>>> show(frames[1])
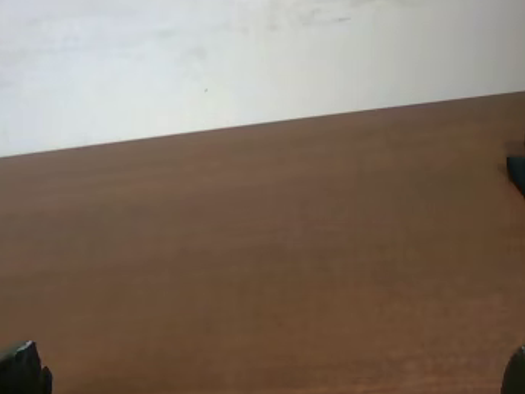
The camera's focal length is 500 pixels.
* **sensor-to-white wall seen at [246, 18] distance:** 22.1 inches
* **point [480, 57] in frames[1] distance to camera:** 23.0 inches
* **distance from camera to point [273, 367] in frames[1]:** 12.0 inches
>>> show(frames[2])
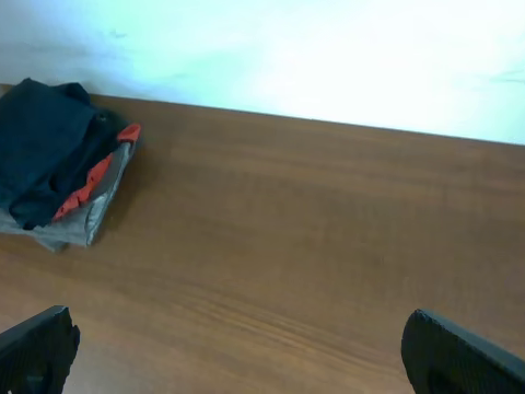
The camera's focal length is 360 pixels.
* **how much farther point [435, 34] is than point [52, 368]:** 16.8 inches
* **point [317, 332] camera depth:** 20.4 inches
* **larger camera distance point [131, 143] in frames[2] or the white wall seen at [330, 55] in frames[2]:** point [131, 143] in frames[2]
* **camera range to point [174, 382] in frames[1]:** 12.1 inches
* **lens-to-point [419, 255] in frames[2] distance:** 22.0 inches
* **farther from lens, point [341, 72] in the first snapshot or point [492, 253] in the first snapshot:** point [341, 72] in the first snapshot
